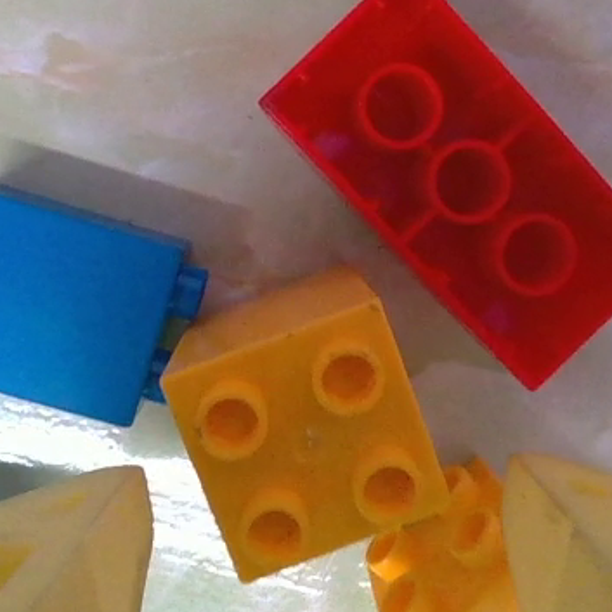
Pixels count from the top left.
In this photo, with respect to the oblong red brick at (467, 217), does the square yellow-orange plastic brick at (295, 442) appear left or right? left
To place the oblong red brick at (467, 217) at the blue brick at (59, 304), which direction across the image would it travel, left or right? left
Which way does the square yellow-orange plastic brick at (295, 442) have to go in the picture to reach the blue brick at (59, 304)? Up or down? up
